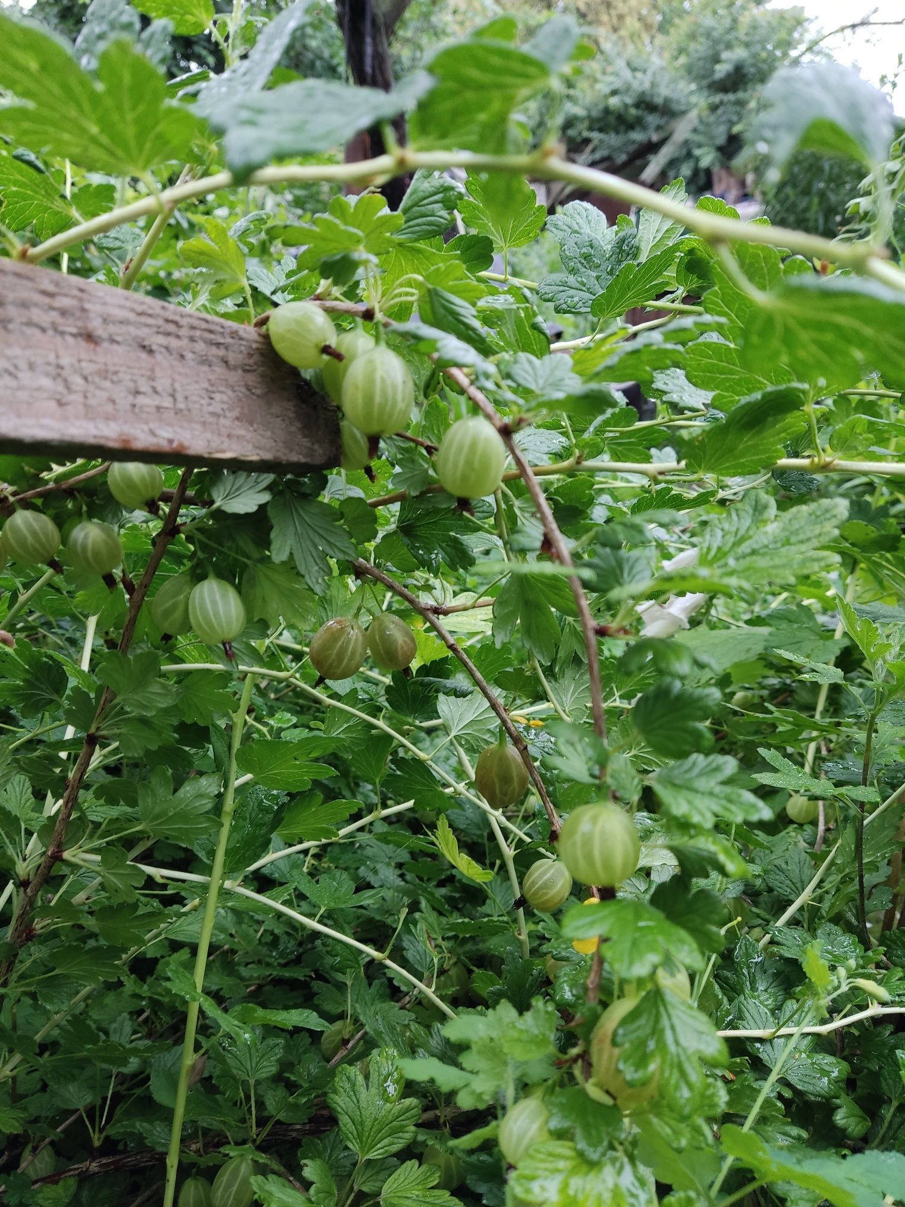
Measured from the camera, the closer of the unripe gooseberry at pixel column 610, row 1060 and the striped green gooseberry at pixel column 377, row 392 is the unripe gooseberry.
The distance separating pixel column 294, row 490 and the striped green gooseberry at pixel column 377, row 392 is roughly 0.048 m.
The segment joining the cluster of gooseberries at pixel column 381, row 398 and the brown branch at pixel column 551, row 542 has a length of 0.052 m.
In this image, the depth of the cluster of gooseberries at pixel column 381, row 398 is roughly 0.231 m.
